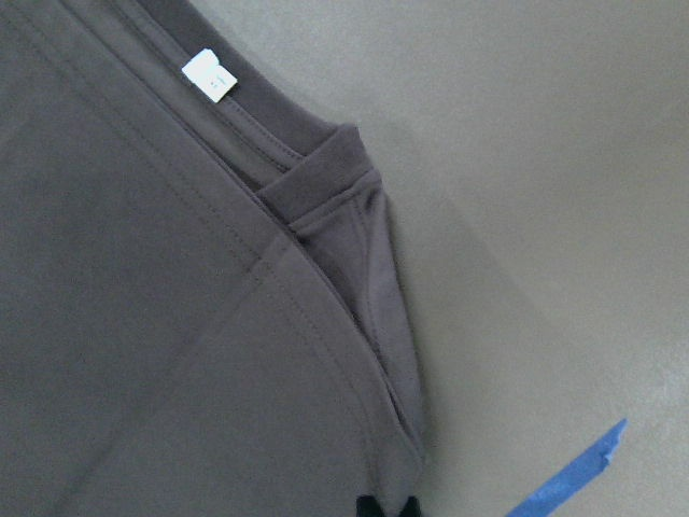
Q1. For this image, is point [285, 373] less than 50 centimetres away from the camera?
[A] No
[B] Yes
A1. [B]

